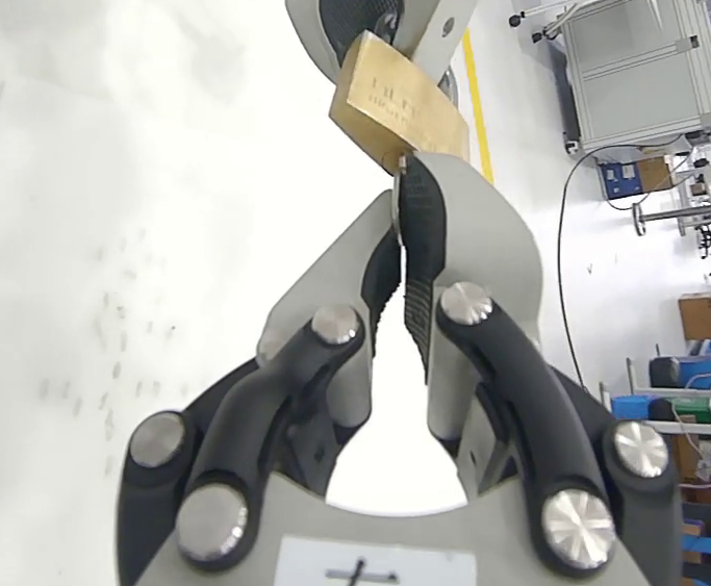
In terms of distance to the camera, which is greater: the spot at pixel (564, 198) or the spot at pixel (424, 426)?
1) the spot at pixel (564, 198)
2) the spot at pixel (424, 426)
1
In terms of distance to the camera, which is greater: the spot at pixel (561, 264) or the spot at pixel (9, 352)?
1) the spot at pixel (561, 264)
2) the spot at pixel (9, 352)
1
Range to the spot at pixel (499, 54)?
1) 18.2 meters
2) 9.4 meters
3) 4.9 meters
4) 2.5 meters
4
